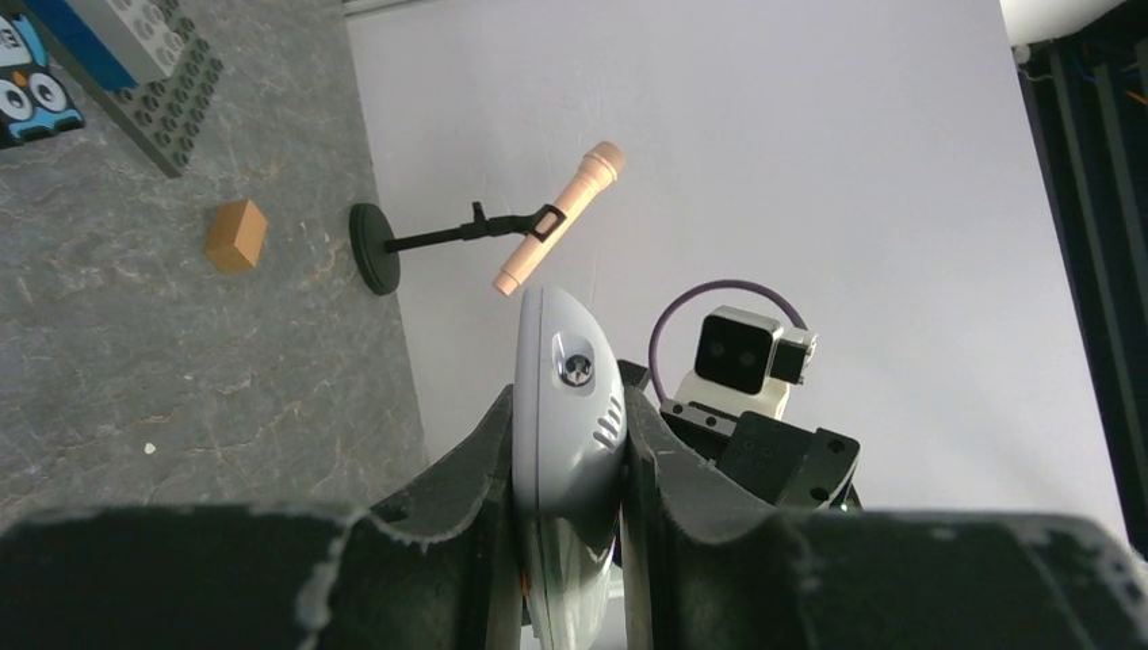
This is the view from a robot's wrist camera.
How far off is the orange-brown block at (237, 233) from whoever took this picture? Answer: about 411 mm
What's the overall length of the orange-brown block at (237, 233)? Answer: about 56 mm
